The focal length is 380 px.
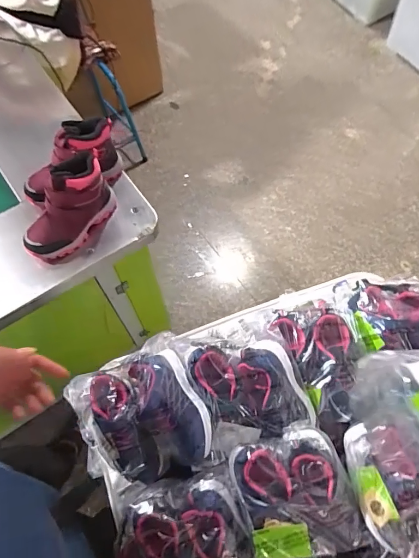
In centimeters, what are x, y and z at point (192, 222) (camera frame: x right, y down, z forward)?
(-7.3, -24.1, 174.2)

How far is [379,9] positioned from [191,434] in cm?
266.4

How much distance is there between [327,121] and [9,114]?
145.3 cm

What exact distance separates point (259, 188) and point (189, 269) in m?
0.510

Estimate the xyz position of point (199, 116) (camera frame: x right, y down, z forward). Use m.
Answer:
(-0.044, -0.772, 1.977)

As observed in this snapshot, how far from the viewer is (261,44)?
7.207 ft

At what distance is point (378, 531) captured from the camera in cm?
51.6

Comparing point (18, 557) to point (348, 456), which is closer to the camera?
point (18, 557)

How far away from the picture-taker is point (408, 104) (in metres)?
2.049

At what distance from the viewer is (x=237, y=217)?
1735 millimetres

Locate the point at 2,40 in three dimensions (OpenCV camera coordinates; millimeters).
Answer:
(-539, -609, 1109)

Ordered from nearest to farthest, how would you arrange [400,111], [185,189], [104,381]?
[104,381] < [185,189] < [400,111]

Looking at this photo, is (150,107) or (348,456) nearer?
(348,456)

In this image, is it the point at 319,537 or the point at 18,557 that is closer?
the point at 18,557

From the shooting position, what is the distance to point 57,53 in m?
1.252

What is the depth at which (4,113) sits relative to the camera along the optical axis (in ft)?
3.977

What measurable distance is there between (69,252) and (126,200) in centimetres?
18.2

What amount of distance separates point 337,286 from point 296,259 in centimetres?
82.6

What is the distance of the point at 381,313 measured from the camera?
66.4cm

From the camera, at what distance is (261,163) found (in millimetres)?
1859

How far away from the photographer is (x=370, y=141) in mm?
1956

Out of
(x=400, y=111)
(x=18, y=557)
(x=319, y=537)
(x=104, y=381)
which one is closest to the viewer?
(x=18, y=557)

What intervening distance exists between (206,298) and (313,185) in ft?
2.477
